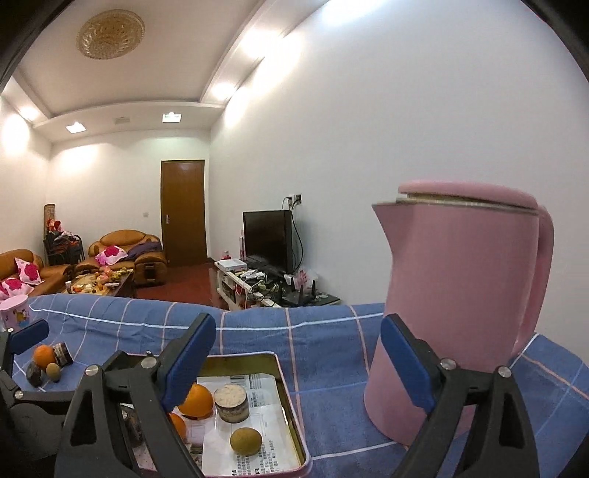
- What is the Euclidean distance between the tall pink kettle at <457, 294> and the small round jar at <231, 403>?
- 20.1 cm
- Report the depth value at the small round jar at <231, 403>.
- 16.9 cm
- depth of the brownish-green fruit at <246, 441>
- 13.2 cm
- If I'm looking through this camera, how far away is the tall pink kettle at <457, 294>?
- 10.4 cm
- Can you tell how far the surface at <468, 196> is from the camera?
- 9.2 cm
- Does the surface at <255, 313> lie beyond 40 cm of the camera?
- Nope
